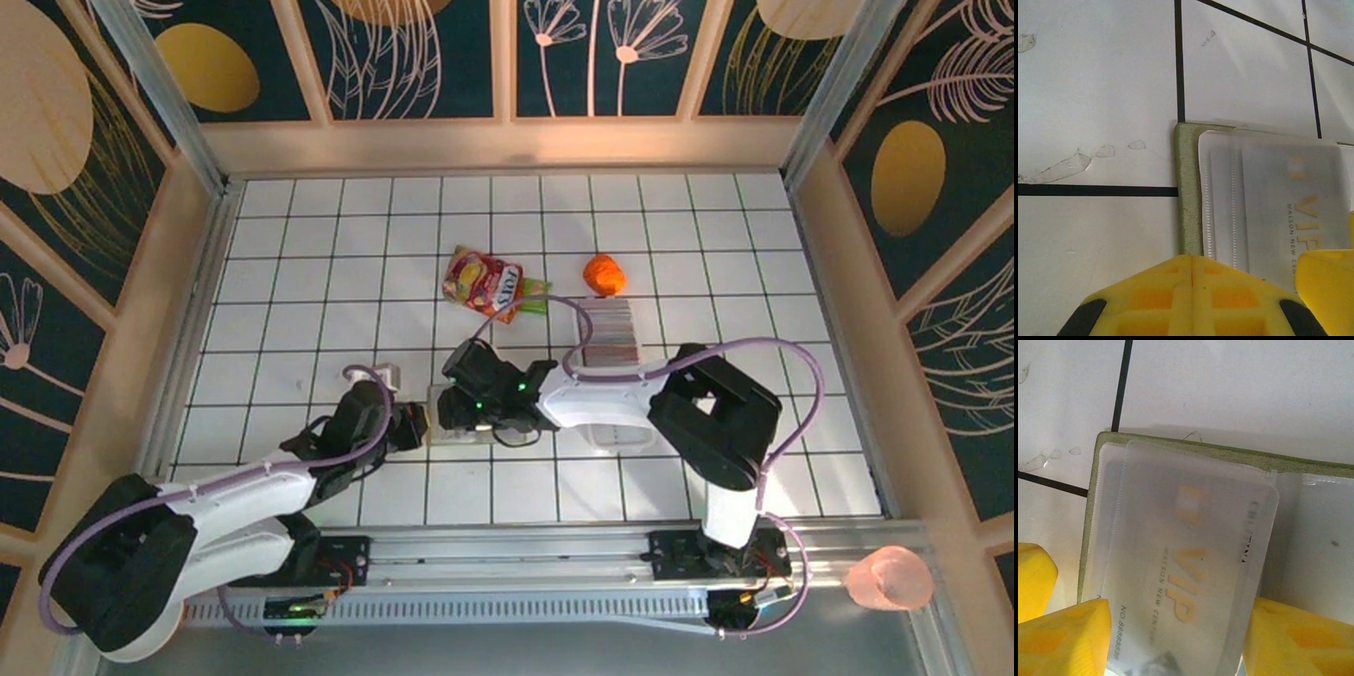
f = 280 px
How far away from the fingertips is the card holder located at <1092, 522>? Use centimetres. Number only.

5.2

